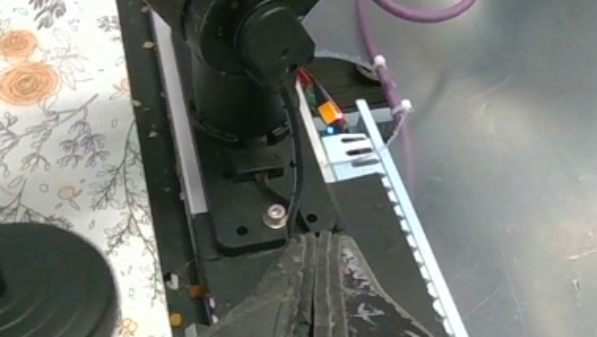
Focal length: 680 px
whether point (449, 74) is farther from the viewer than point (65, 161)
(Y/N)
Y.

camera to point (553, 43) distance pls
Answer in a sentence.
Its depth is about 20.1 inches.

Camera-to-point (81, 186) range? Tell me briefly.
Maybe 15.9 inches.

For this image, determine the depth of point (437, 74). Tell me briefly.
Close to 18.9 inches.

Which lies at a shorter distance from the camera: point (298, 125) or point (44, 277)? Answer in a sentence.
Point (44, 277) is closer.

